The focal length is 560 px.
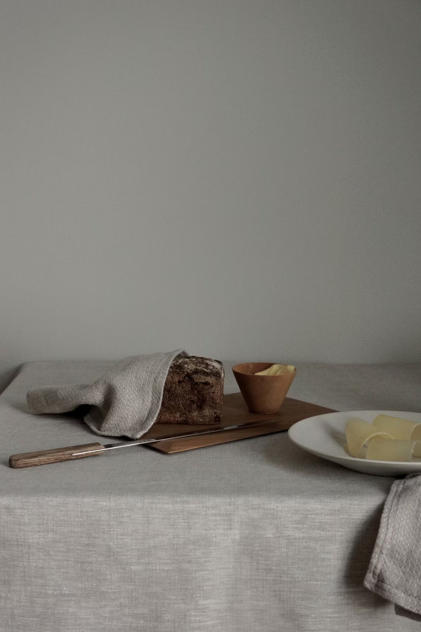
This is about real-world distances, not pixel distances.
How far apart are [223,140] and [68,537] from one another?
1.25 m

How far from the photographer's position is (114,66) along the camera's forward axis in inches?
62.0

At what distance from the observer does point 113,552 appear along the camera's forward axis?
0.61 meters

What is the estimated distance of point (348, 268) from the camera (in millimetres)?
1654

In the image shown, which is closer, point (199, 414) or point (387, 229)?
point (199, 414)

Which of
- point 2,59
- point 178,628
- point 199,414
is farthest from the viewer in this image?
point 2,59

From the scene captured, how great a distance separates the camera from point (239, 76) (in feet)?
5.23

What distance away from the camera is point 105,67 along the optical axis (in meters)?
1.57

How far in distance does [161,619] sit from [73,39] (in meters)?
1.49

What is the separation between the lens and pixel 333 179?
5.34 ft

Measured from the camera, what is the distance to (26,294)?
163 centimetres

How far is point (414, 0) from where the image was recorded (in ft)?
5.24

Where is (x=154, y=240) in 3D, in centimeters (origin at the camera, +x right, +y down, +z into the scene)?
(-16, -22, 162)

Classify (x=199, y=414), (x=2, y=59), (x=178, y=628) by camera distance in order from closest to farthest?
(x=178, y=628) → (x=199, y=414) → (x=2, y=59)

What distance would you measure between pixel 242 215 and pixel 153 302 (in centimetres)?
36

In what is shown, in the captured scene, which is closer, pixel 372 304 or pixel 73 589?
pixel 73 589

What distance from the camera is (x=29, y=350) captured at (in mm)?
1661

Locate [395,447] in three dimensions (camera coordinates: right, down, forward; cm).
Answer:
(22, 15, 66)

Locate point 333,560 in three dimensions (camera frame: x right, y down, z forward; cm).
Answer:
(13, 27, 61)

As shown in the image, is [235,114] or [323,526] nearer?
[323,526]

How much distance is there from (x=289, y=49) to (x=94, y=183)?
2.19ft

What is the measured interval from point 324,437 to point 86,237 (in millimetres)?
1069

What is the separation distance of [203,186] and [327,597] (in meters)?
1.22
